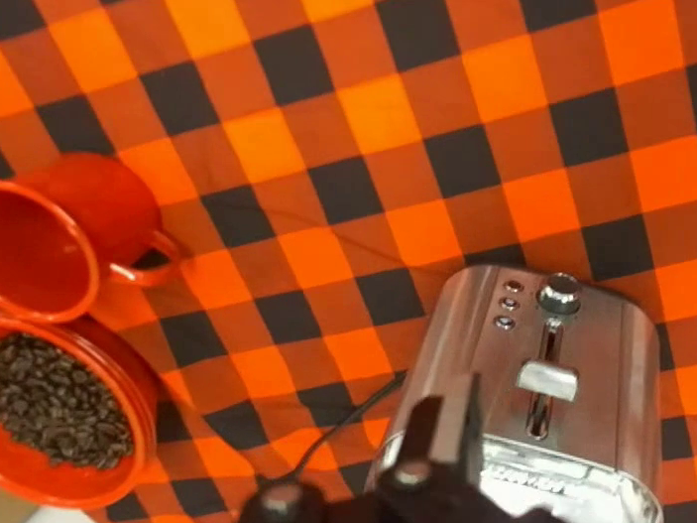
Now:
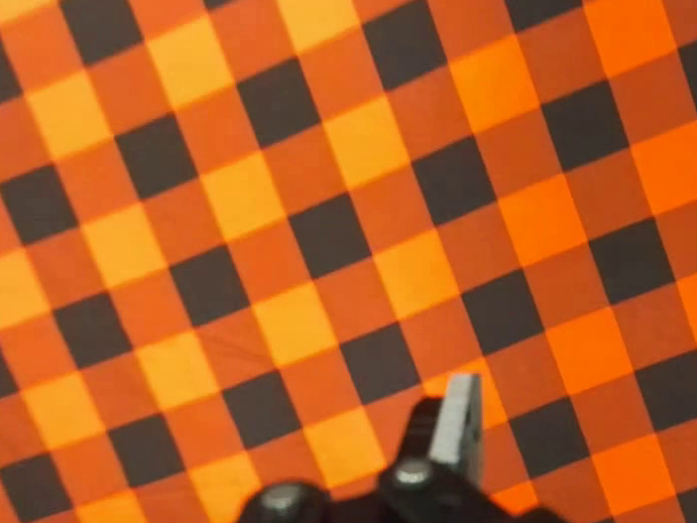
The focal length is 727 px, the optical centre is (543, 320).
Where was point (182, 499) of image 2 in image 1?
[328, 120]
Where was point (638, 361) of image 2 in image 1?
out of view
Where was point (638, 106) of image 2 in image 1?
out of view
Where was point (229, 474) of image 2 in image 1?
[378, 98]
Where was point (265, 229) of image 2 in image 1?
out of view
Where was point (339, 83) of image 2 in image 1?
out of view
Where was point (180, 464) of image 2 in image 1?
[327, 81]
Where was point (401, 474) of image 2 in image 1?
on the gripper
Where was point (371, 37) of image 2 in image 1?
out of view
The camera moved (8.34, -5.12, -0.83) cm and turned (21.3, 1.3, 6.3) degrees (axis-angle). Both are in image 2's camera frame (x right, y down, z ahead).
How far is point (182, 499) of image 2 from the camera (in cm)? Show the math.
Same point in image 1: (328, 120)
Lens distortion: small
With the camera's turn undone = (328, 120) rotated by (-21.3, -1.3, -6.3) degrees = (310, 420)
Shift in x = 310 - 182 = 128 px
Pixels from centre = 310 - 543 = -233 px
Depth = (focal length * move right - pixels from centre * move ahead) / shift = (727 * 8.34 - (-233) * (-0.83)) / 128 = (6063.18 - 193.39) / 128 = 5869.79 / 128 = 45.9 cm
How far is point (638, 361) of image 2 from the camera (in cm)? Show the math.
Same point in image 1: out of view, so can't triangulate
Estimated depth ≈ 42.7 cm
